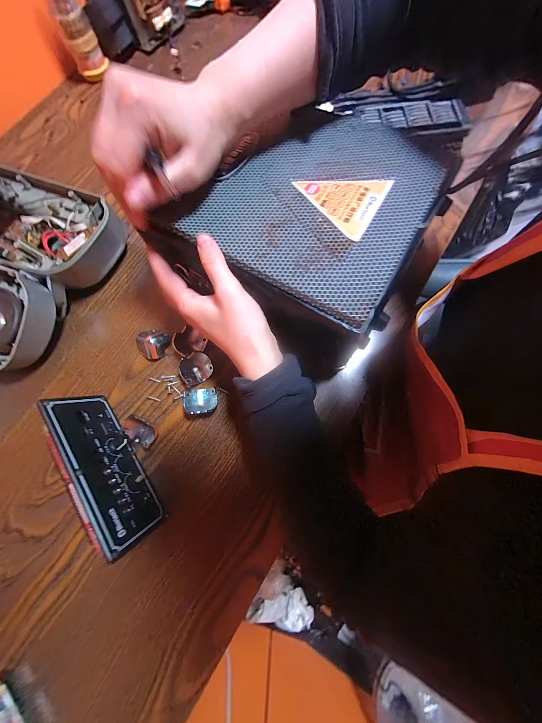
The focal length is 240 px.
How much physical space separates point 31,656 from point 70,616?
0.132 ft

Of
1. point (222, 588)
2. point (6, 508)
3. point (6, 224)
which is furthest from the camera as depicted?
point (6, 224)

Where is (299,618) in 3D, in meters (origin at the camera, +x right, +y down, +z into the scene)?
(0.072, 0.654, 0.604)

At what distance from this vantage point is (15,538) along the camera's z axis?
0.236m

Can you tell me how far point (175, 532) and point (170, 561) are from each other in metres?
0.024

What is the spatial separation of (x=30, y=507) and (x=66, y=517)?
0.040 meters

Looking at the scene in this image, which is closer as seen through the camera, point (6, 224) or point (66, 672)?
point (66, 672)

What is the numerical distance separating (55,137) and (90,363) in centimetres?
38.9

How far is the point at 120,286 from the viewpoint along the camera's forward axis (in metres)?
0.310

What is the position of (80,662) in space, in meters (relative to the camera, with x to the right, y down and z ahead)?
(-0.167, 0.262, 0.207)

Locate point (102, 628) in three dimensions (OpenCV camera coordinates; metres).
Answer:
(-0.152, 0.240, 0.213)

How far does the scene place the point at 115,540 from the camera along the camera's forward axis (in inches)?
7.41

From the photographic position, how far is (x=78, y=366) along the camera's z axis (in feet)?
0.934

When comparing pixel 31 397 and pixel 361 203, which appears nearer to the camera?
pixel 361 203

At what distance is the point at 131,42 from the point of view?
399mm

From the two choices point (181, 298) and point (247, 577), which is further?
point (247, 577)

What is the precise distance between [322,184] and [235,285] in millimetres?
125

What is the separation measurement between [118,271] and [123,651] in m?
0.395

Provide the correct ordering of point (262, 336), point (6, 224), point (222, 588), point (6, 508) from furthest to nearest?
point (6, 224) → point (6, 508) → point (222, 588) → point (262, 336)

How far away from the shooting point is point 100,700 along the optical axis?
0.198 m

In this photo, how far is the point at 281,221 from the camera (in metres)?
0.200

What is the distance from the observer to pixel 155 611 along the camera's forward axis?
0.708ft

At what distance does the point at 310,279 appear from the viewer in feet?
0.595
